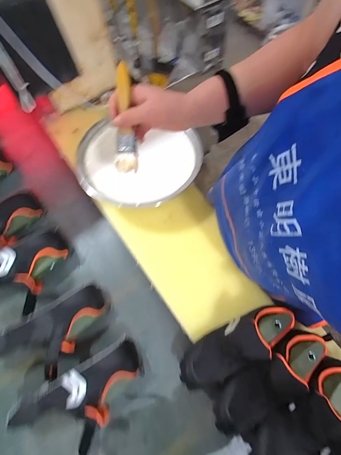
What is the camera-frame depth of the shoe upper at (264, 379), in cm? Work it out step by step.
Edge pixels: (216, 424), (325, 342)
Physical size across the view: about 28.1 cm
Size in pixels = sqrt((325 - 216)^2 + (424 - 342)^2) = 136 px
Focal length: about 220 px
Distance from the camera = focal length * physical size / size in pixels = 220 * 28.1 / 136 = 45.5 cm
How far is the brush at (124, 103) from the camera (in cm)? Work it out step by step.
Edge pixels: (124, 62), (124, 172)
Physical size across the view: about 17.2 cm
Size in pixels = 172 - 62 = 110 px
Distance from the camera = focal length * physical size / size in pixels = 220 * 17.2 / 110 = 34.4 cm
